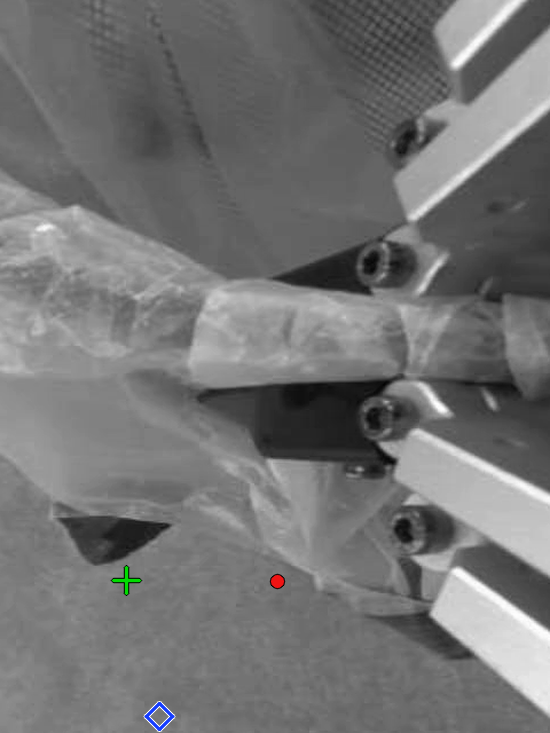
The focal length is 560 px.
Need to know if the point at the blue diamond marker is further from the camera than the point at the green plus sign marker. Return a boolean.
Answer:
False
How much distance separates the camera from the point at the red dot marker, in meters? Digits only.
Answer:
0.47
